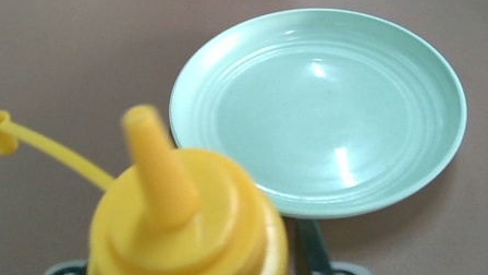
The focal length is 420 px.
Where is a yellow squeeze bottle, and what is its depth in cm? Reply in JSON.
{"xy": [187, 265], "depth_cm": 8.1}
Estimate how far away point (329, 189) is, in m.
0.252
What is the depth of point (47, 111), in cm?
34.4
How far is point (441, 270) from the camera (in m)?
0.221
